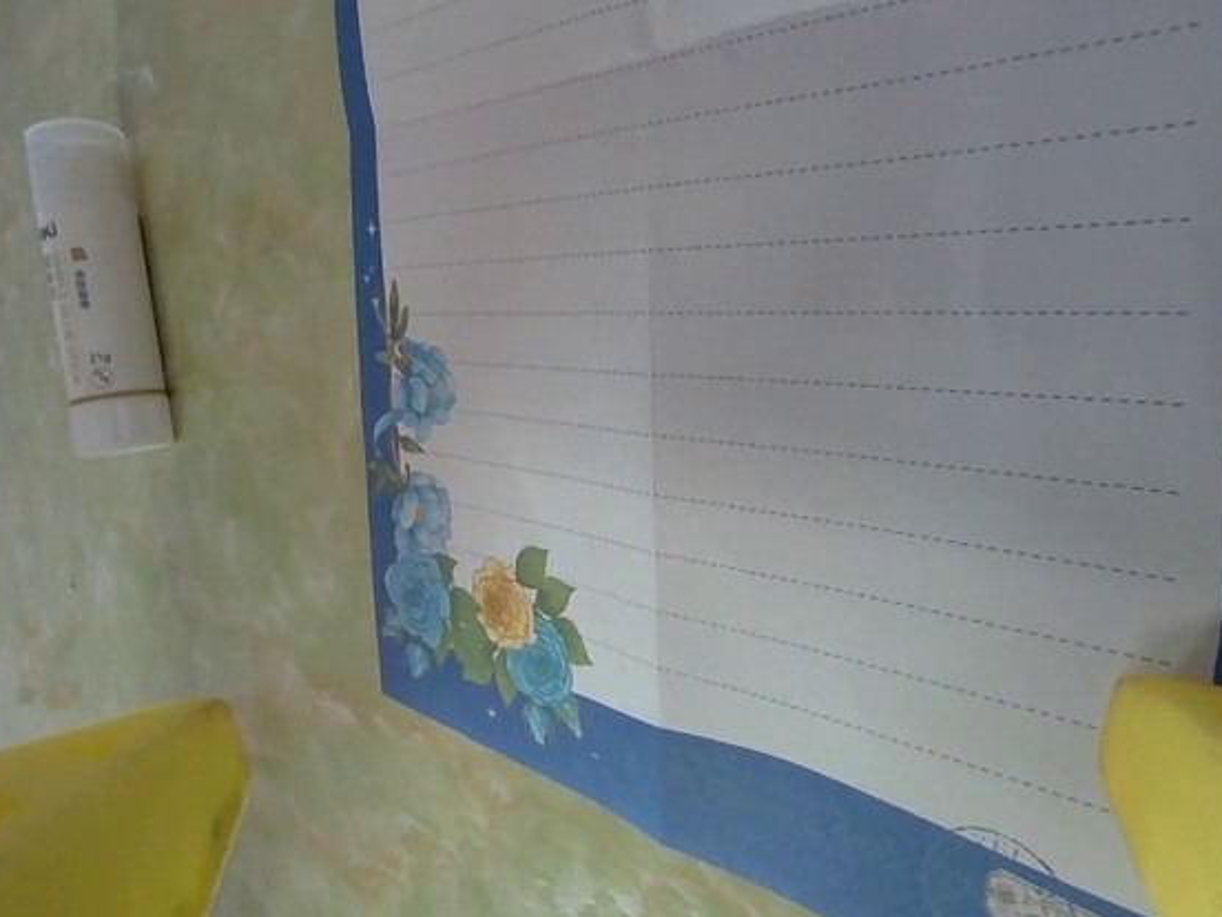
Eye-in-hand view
how long is the thing, the white glue stick
Answer: 3.9 inches
depth from camera for the white glue stick
Answer: 9.7 inches
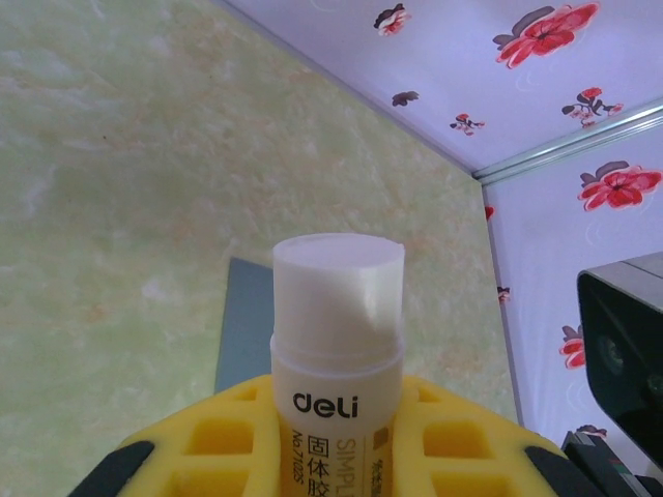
depth from camera for the cap
Answer: 2.4 inches
